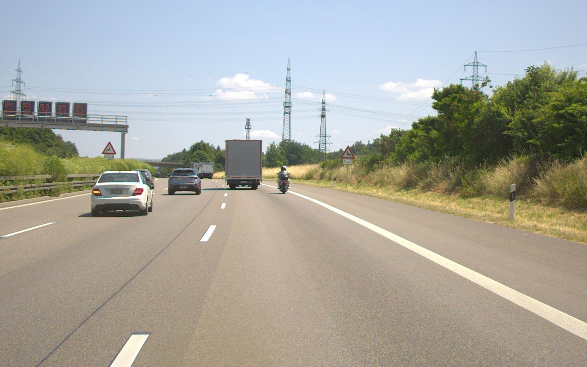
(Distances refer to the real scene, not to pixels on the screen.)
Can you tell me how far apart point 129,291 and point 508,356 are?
562cm

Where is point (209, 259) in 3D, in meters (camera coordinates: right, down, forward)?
(-1.38, 1.24, 17.42)

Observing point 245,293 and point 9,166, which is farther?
point 9,166

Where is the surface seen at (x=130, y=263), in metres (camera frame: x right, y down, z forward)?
(-2.59, 1.26, 16.80)

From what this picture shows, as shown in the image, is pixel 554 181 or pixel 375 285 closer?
pixel 375 285

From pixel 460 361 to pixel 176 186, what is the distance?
50.2 metres

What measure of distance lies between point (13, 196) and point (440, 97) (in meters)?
29.1

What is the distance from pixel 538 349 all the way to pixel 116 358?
3547 mm

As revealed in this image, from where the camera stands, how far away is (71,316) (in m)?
10.7

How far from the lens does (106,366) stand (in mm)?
7988

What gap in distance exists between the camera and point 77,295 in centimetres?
1257

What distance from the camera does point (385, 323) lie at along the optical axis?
34.0 ft

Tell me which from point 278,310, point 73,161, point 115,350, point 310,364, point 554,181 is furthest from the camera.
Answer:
point 73,161

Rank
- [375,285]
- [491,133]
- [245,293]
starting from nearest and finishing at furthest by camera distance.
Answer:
[245,293] → [375,285] → [491,133]

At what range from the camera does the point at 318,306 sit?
11.6 meters

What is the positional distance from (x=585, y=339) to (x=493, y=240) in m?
12.9

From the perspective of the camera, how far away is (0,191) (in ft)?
133

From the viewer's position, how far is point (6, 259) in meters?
17.6

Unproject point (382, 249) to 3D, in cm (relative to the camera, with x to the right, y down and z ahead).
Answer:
(166, 122, 1959)

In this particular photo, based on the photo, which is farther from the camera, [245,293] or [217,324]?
[245,293]

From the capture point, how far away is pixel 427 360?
837cm

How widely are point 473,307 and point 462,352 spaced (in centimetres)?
288

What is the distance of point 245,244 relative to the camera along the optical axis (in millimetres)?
20749
